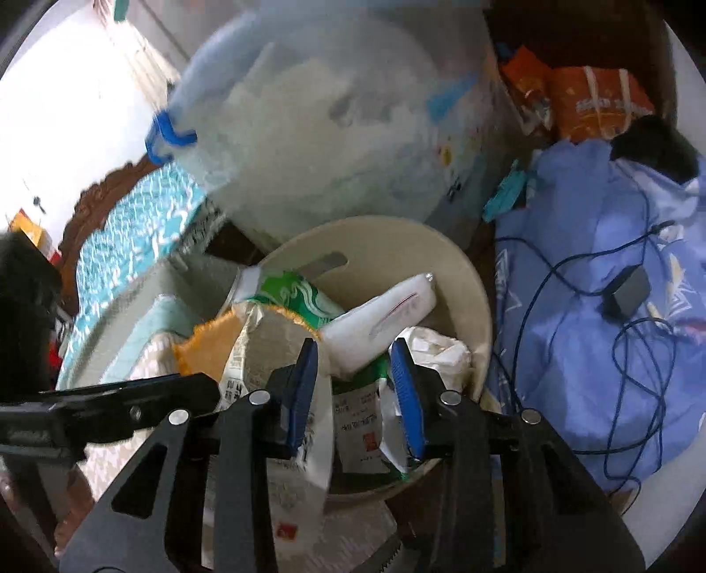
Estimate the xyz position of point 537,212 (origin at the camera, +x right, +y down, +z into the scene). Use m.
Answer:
(0.278, -0.108, 0.330)

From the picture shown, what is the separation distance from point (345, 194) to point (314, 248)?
0.056 m

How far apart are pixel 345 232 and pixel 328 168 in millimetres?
55

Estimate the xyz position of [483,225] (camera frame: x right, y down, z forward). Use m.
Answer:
(0.221, -0.098, 0.413)

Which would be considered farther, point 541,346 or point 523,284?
point 523,284

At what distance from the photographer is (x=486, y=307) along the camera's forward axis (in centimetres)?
11.8

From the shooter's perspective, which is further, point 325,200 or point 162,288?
point 162,288

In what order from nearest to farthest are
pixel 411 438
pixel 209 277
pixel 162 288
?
pixel 411 438 < pixel 162 288 < pixel 209 277

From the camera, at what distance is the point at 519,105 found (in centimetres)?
48.4

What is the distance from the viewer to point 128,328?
0.296 meters

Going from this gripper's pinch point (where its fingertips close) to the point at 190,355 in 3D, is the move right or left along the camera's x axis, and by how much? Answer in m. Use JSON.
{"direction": "left", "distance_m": 0.098}

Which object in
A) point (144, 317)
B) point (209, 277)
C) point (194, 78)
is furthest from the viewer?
point (209, 277)

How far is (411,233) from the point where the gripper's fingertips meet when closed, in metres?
0.094

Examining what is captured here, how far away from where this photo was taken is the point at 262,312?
0.128 meters

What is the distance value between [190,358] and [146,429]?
0.067 meters

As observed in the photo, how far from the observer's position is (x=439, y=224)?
0.285 metres

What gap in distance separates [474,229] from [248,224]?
35.1 cm

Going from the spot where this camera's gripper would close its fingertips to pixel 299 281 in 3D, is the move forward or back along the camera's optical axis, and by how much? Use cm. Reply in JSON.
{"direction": "forward", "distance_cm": 8.8}

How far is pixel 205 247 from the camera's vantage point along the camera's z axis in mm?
489

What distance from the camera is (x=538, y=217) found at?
0.327 metres

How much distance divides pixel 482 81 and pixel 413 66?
0.710 ft

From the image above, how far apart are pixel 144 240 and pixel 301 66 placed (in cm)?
78.4

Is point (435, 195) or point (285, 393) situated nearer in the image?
point (285, 393)

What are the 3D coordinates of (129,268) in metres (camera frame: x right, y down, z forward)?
(-0.582, -0.042, 0.531)

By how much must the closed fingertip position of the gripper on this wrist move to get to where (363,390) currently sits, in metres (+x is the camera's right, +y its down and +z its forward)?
(0.006, 0.029, 0.031)

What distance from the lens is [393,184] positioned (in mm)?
207

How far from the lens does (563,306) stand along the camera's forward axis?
256 millimetres
